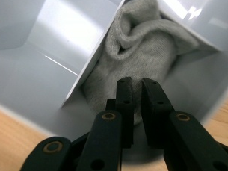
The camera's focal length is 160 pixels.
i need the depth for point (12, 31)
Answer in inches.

about 4.8 inches

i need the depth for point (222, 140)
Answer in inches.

about 6.3 inches

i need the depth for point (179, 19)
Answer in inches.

about 5.3 inches

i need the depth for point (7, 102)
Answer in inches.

about 3.2 inches

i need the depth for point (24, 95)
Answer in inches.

about 3.7 inches

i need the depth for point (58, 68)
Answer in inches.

about 5.5 inches

